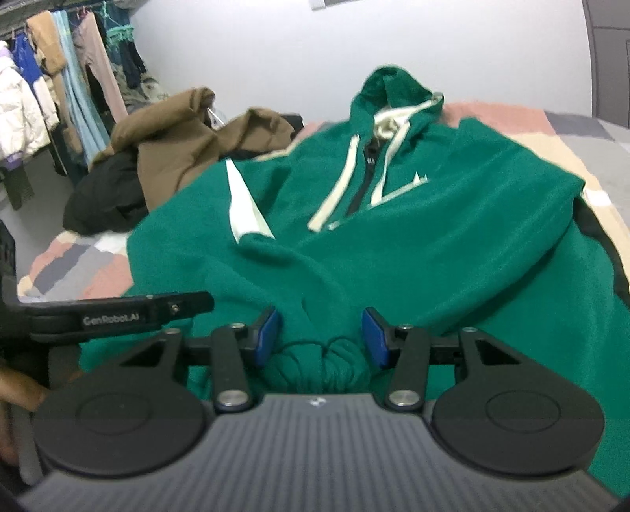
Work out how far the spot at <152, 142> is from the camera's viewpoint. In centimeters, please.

That's 57.9 cm.

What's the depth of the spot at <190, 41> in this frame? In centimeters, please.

Approximately 160.3 cm.

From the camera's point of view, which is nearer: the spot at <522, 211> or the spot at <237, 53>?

It looks like the spot at <522, 211> is nearer.

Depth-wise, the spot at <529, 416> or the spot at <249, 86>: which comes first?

Pretty sure it's the spot at <529, 416>.

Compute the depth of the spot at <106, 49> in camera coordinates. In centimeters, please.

Approximately 116.7 cm.

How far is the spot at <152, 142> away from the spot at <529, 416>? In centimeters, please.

Looks like 74.4 cm.

